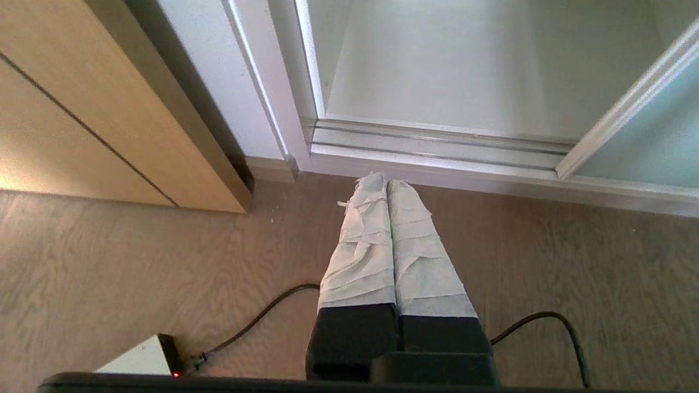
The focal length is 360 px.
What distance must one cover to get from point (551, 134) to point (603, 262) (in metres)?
0.291

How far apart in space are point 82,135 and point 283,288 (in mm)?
429

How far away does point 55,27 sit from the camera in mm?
352

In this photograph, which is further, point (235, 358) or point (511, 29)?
point (511, 29)

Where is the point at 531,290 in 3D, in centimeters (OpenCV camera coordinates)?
(36.6, 18.5, 71.0)

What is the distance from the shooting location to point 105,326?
69.3cm

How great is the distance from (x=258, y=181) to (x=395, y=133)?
0.332 meters

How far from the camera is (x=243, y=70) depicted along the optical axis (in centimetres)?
53.0

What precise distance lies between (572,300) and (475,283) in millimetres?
192

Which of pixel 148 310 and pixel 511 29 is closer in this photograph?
pixel 148 310

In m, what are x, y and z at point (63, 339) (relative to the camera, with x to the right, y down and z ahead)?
(-0.556, 0.274, 0.685)

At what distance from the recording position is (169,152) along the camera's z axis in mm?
557

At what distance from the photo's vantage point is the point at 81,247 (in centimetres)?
76.9

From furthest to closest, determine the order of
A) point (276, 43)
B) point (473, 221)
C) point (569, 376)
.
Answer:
point (473, 221), point (569, 376), point (276, 43)

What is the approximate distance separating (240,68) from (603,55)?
870 millimetres

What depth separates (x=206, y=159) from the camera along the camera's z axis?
564mm

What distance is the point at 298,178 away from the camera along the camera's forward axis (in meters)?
0.832

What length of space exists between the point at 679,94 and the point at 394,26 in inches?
24.78

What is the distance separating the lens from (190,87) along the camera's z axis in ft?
1.882

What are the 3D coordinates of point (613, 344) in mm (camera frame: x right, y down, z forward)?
(498, 276, 662)

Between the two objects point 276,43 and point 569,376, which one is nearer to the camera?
point 276,43

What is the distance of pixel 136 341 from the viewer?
67.6cm

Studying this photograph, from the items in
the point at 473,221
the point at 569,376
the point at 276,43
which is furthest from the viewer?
the point at 473,221
